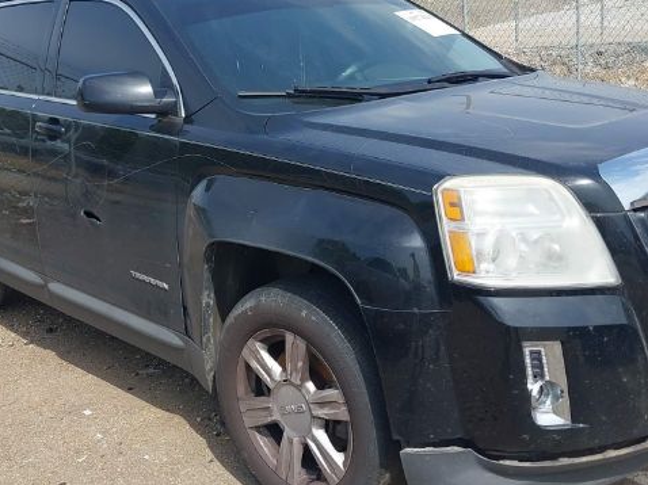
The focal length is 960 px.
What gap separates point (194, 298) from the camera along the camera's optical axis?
11.7ft

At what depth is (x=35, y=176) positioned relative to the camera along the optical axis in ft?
14.2

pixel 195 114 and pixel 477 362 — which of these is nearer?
pixel 477 362

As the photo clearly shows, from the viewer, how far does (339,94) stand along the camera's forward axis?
3.57 metres

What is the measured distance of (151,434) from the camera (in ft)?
13.3

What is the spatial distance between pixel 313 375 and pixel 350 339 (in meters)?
0.30

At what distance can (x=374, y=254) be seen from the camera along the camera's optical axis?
111 inches

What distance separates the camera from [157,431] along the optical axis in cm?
409

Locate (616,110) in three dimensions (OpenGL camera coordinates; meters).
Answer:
(1.02, 0.46, -3.36)

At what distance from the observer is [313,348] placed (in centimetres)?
306

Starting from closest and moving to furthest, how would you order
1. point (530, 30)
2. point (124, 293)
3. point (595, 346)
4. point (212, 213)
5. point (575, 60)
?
point (595, 346) < point (212, 213) < point (124, 293) < point (575, 60) < point (530, 30)

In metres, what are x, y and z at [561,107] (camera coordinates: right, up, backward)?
(0.84, 0.48, -3.42)

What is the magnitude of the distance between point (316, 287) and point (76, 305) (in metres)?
1.61

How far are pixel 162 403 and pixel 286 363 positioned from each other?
1.35 metres

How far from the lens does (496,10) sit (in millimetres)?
17405

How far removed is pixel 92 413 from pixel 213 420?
57 centimetres

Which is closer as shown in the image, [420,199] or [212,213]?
[420,199]

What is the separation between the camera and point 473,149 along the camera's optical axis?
2.89 meters

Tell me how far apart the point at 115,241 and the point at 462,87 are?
5.05ft

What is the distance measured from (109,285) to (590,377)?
212cm

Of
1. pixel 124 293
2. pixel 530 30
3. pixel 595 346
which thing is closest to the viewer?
pixel 595 346

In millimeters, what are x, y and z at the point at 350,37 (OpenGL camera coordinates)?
(113, 875, -4052)

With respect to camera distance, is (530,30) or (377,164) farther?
(530,30)
